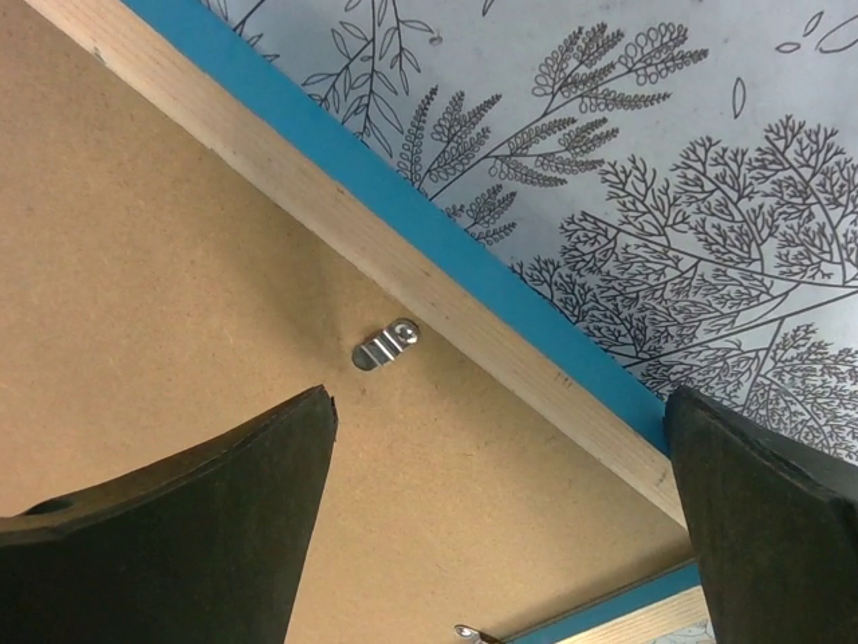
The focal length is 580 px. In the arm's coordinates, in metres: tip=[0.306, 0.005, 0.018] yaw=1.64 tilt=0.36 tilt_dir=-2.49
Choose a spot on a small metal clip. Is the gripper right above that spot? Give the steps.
Small metal clip: pixel (386, 345)
Going straight down, the gripper lands at: (504, 377)
Offset right in the image ≈ -0.032 m
Offset up in the image ≈ 0.008 m
Image right, in the arm's axes = (cos(yaw), sin(yaw)) = (cos(1.64), sin(1.64)) = (-0.069, 0.998)
Image up, in the arm's axes = (-sin(yaw), cos(yaw)) = (-0.998, -0.069)
Move = offset right × image right + offset up × image up = -0.032 × (-0.069, 0.998) + 0.008 × (-0.998, -0.069) = (-0.006, -0.032) m
New position = tip + move = (0.306, 0.005) + (-0.006, -0.032) = (0.300, -0.027) m
Length of the move = √((-0.006)² + (-0.032)²) = 0.033 m
Lined up (within 0.02 m)? 0.033 ≥ 0.02, so no
